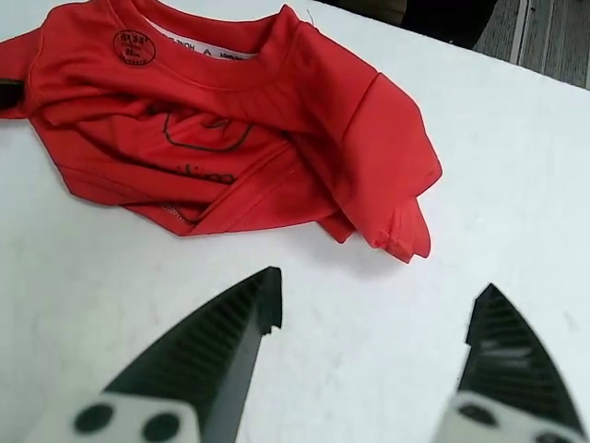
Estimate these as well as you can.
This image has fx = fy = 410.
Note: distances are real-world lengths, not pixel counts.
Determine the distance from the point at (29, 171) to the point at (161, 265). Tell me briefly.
I get 0.111 m.

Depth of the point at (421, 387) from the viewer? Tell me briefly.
Approximately 0.257 m.

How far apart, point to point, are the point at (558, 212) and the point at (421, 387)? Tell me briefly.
Roughly 0.158 m in a straight line.

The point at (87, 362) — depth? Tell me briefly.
The depth is 0.246 m.

